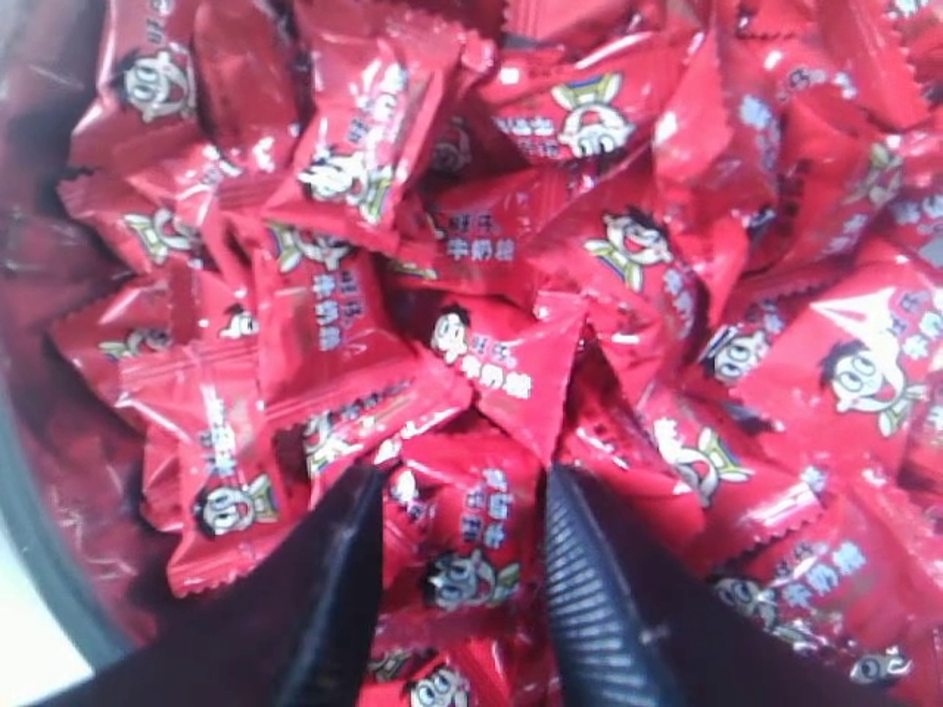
(1) From where this photo was taken, how far away is the candies located at column 469, row 566? In meters, please. Digits only.
Solution: 0.121
(2) Please report the up or down distance, in the wrist camera image, between the gripper's pointing line and the candies located at column 469, row 566. In meters, please.
Solution: down by 0.008
